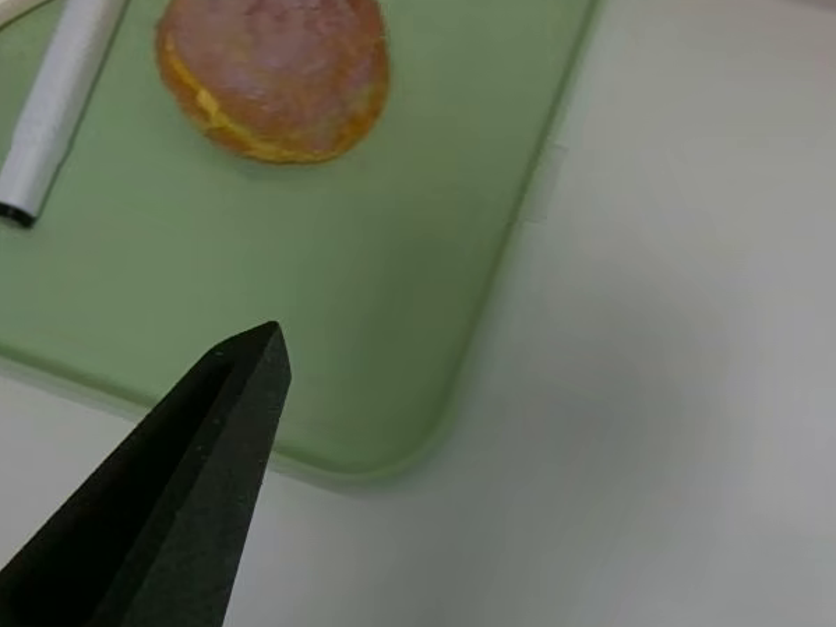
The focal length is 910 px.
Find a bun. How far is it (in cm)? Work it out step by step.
Position in the image: (277, 46)
Edges: (177, 101), (378, 1)
Size in pixels = √((378 − 177)² + (101 − 1)²) = 225 px
Actual size ≈ 7.4 cm
Distance from the camera = focal length × actual size ÷ size in pixels = 910 × 7.4 ÷ 225 = 29.9 cm
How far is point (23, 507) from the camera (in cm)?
30.5
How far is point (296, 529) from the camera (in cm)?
30.2
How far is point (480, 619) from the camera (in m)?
0.294
